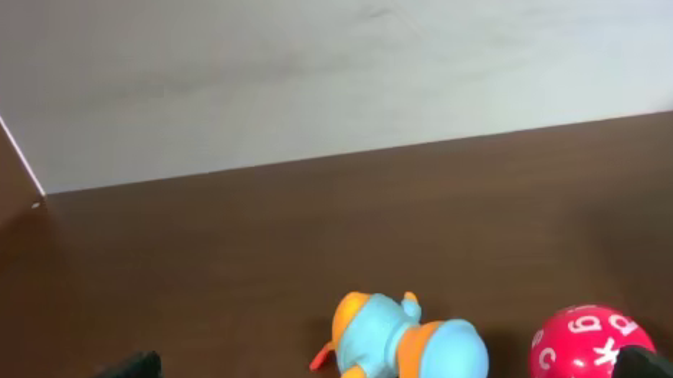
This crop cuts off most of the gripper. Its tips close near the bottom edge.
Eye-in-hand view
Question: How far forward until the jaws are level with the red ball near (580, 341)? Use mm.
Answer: It's 113 millimeters.

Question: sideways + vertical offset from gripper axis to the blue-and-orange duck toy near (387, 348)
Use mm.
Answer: Move the gripper 4 millimeters left and 127 millimeters down.

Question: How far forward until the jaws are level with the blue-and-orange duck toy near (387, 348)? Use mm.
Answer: It's 144 millimeters.

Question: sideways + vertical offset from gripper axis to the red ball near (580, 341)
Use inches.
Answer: In the gripper frame, pointing the fingers straight at the red ball near (580, 341) calls for a shift of 3.7 inches right and 3.7 inches down.

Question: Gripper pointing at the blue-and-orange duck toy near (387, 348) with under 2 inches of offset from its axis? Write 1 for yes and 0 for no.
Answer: 0

